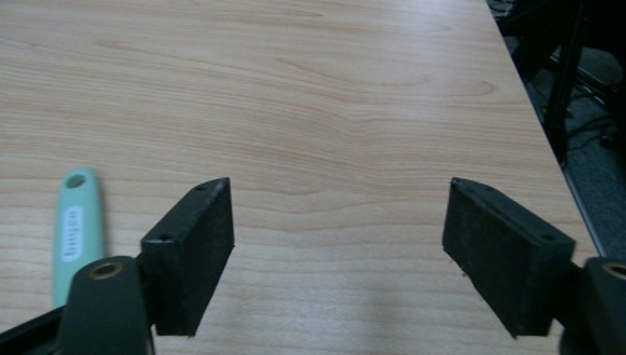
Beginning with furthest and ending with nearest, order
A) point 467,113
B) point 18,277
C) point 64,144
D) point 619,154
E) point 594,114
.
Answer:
1. point 594,114
2. point 619,154
3. point 467,113
4. point 64,144
5. point 18,277

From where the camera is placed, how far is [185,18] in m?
0.224

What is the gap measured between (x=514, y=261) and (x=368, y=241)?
74 millimetres

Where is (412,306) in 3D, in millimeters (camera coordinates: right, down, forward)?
(39, 51, 126)

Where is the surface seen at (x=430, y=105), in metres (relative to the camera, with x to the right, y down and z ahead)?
(0.070, -0.042, 0.191)

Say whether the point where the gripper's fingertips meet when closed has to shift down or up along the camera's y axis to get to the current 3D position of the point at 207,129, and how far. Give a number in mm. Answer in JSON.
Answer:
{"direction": "up", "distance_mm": 32}

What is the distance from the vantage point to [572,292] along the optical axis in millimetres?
64

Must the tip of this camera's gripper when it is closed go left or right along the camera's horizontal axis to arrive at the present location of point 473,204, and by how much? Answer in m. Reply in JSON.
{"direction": "right", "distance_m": 0.033}

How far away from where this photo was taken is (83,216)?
0.130 meters

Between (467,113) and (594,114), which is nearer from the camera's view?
(467,113)

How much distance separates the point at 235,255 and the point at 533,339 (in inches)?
4.44

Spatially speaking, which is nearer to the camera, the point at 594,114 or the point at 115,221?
the point at 115,221

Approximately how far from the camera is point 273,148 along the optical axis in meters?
0.165

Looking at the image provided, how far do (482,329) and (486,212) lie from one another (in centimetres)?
7.1

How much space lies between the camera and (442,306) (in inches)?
4.98

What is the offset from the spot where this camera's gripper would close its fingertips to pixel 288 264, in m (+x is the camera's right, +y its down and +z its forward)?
(-0.019, 0.029, 0.020)

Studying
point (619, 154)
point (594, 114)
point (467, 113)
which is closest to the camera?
point (467, 113)

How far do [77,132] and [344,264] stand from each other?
0.149 metres

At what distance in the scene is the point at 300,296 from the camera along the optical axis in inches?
4.93

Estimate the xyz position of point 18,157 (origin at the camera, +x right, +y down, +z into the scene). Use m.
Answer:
(-0.141, -0.009, 0.153)

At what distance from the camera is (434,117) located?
0.609 ft

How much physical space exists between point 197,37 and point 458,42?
0.183 meters

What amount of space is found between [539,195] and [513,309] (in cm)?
11.4

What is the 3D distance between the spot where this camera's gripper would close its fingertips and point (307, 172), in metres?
0.048

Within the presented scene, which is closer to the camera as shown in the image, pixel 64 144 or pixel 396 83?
pixel 64 144

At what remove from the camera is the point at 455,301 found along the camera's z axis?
0.420 feet

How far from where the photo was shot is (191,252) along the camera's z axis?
0.220 feet
